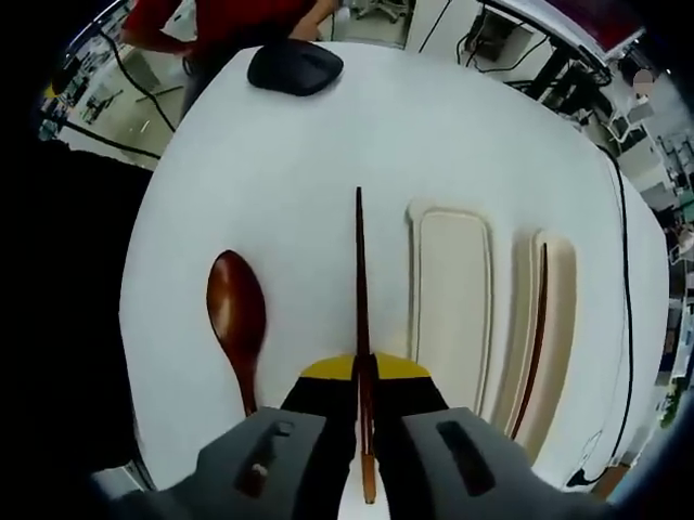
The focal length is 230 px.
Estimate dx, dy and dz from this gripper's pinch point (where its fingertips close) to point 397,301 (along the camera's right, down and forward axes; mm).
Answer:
(11, -28, 1)

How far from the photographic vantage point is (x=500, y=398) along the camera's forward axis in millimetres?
114

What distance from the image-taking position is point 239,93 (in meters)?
0.160

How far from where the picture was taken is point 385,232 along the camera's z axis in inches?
5.36

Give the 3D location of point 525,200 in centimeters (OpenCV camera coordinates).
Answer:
(13.5, -4.3, 14.7)

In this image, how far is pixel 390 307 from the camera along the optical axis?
0.127 m

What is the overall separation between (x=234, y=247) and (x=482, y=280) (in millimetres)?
159

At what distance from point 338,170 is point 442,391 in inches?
6.17

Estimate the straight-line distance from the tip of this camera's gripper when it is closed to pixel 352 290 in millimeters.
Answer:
37

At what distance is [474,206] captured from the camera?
0.142 metres

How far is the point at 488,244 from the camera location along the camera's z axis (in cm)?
13.7

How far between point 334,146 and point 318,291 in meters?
0.099

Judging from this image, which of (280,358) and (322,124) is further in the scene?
(322,124)

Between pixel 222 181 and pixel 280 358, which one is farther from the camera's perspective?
pixel 222 181

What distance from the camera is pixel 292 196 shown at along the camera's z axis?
0.455 feet

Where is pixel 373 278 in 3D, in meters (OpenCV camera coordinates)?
(0.008, 0.015, 0.130)

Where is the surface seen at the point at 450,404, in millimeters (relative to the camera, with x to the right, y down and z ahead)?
(58, 96, 114)

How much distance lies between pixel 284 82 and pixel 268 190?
10.2 cm

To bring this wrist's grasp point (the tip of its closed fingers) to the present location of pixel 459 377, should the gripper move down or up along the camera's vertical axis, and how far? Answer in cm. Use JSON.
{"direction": "down", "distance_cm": 2.2}

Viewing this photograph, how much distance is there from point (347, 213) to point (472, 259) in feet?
0.275

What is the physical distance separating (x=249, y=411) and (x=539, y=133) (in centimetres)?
35.5

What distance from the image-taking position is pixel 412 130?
154 millimetres

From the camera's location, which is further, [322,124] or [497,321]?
[322,124]

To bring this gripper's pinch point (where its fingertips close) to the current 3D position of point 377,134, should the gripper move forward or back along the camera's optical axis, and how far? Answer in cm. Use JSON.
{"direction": "forward", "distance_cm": 2.3}

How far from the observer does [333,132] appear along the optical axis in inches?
5.91
